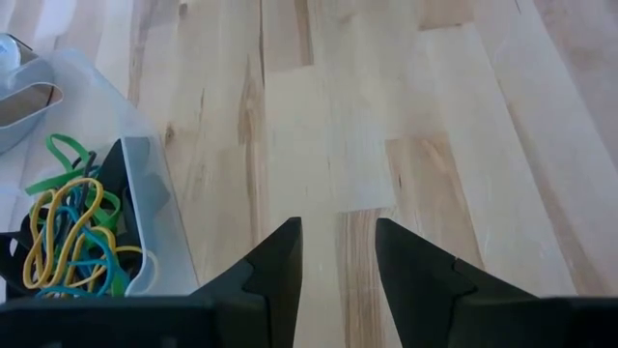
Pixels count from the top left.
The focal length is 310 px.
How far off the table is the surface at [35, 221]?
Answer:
32mm
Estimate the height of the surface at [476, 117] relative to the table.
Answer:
0mm
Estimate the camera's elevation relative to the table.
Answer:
206mm
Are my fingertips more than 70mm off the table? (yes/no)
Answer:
yes
